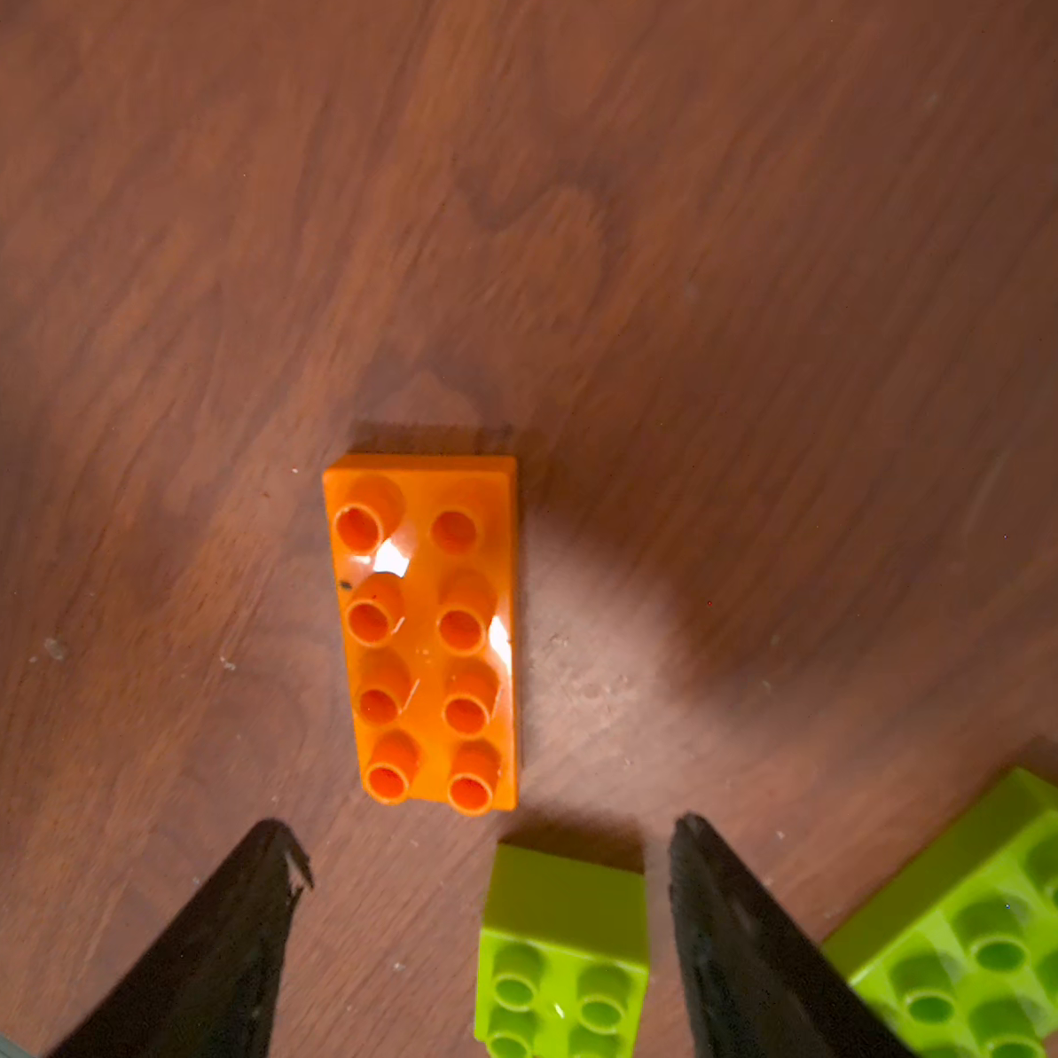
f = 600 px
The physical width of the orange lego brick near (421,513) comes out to 2.9 centimeters.
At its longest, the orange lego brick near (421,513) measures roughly 6.3 centimeters.
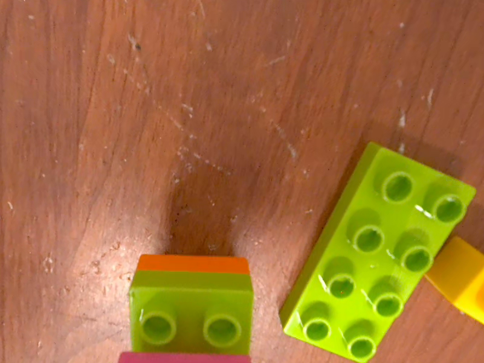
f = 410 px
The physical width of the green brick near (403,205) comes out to 3.3 centimeters.
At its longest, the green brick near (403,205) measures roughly 6.2 centimeters.
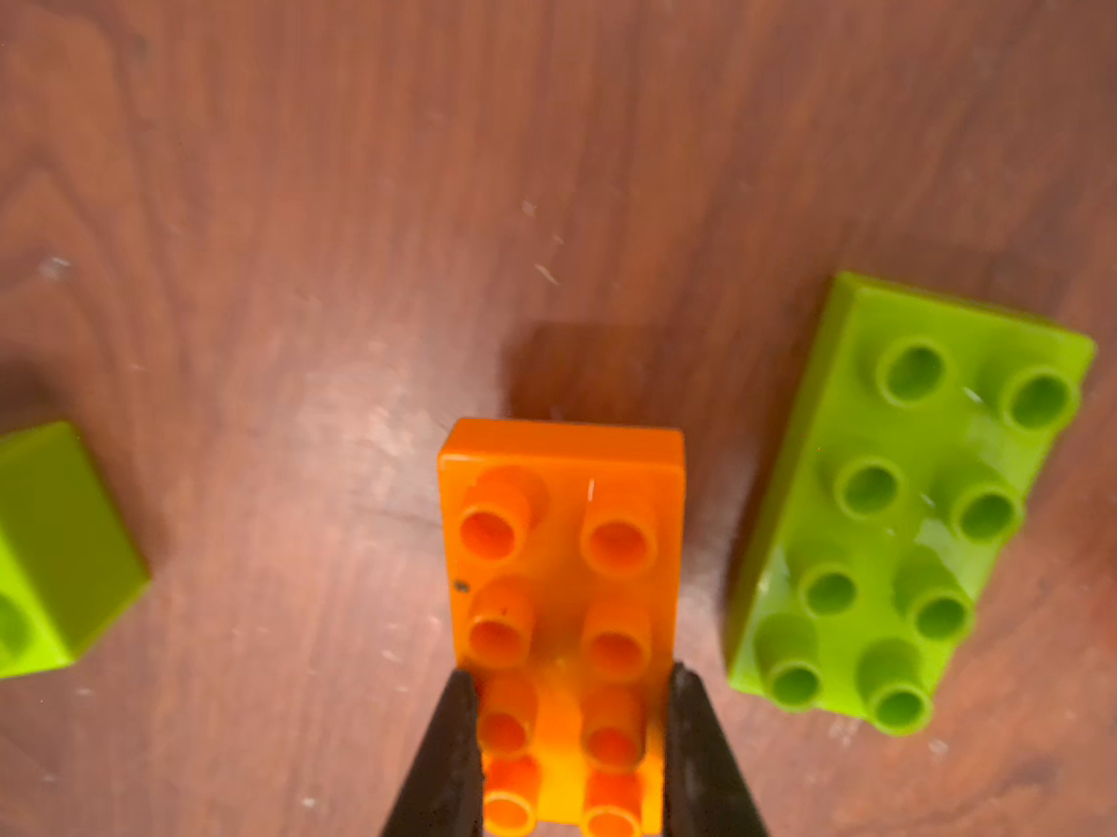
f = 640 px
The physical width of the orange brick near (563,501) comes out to 3.1 centimeters.
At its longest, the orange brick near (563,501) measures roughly 6.1 centimeters.
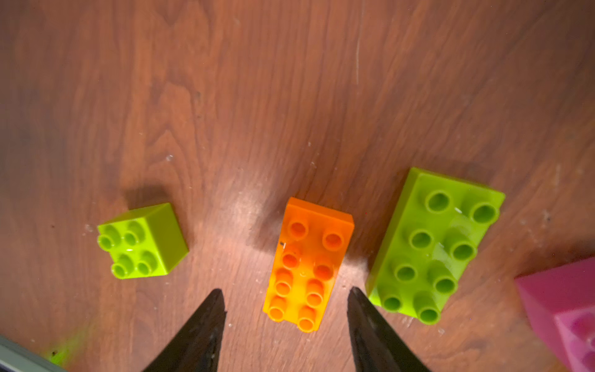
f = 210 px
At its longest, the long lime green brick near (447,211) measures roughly 6.2 centimeters.
